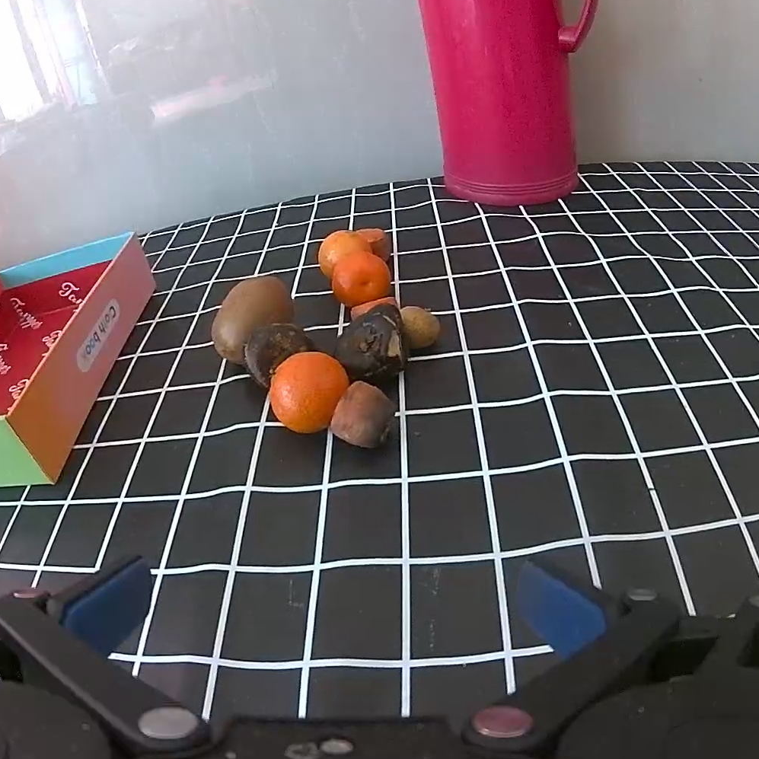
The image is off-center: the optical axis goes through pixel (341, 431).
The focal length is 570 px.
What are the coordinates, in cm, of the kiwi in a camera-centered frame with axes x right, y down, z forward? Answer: -5.3, -6.5, 33.5
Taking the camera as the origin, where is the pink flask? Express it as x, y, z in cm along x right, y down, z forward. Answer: 13.4, -30.6, 38.2
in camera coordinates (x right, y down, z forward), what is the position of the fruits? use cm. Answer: -1.4, -1.7, 28.1
